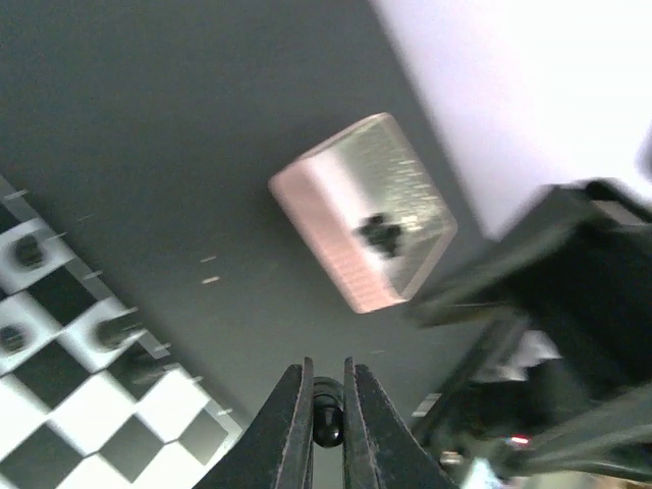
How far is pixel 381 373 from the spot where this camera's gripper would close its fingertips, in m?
0.34

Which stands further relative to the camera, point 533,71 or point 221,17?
point 533,71

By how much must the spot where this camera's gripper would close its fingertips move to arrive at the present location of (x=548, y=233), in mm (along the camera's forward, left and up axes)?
(51, -81, 38)

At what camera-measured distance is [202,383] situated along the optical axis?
275 mm

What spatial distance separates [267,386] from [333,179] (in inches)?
9.36

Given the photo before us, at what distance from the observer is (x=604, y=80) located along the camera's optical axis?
55.1cm

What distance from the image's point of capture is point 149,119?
326mm

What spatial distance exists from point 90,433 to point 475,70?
691 mm

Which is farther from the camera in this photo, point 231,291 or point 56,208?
point 231,291

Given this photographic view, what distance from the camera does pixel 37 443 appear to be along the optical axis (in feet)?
0.68

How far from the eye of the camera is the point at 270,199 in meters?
0.39

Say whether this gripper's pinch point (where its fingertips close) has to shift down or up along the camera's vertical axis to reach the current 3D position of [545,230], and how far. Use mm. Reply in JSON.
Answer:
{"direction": "up", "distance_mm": 39}

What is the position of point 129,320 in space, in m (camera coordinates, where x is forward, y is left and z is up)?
(0.254, 0.126, -0.047)

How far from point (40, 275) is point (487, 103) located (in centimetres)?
65.3

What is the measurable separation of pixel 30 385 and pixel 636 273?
28.8 cm

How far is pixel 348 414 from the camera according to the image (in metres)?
0.07

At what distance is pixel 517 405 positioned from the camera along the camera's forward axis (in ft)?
1.38

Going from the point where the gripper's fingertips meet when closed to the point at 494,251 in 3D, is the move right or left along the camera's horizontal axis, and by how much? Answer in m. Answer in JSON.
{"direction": "right", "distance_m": 0.062}

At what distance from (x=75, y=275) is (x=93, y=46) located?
193 mm

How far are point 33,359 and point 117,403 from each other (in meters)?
0.05

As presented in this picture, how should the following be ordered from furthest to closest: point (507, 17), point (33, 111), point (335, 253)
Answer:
point (507, 17)
point (335, 253)
point (33, 111)

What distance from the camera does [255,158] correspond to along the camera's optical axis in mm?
389

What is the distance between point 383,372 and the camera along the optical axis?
0.41 metres

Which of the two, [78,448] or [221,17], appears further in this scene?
[221,17]

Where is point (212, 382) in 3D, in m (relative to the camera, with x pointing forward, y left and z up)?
(0.286, 0.083, -0.097)

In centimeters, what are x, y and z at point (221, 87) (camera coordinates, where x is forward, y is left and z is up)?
(38.8, 10.3, 15.7)

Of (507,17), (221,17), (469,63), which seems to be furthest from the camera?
(469,63)
